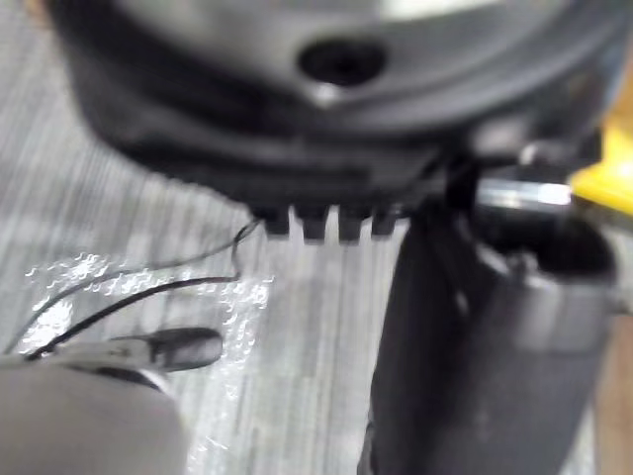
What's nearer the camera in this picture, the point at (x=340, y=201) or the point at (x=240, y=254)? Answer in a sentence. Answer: The closer one is the point at (x=340, y=201).
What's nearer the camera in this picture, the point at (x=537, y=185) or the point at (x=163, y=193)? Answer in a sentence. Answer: The closer one is the point at (x=537, y=185).
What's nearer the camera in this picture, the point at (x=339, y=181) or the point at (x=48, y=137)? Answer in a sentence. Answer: The closer one is the point at (x=339, y=181).
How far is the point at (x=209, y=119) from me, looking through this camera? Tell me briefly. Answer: Estimated at 4.6 cm.
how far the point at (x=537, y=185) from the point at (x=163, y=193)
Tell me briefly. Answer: Best guess: 65.8 cm.
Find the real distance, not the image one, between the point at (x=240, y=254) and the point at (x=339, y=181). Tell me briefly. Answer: ~56.8 cm
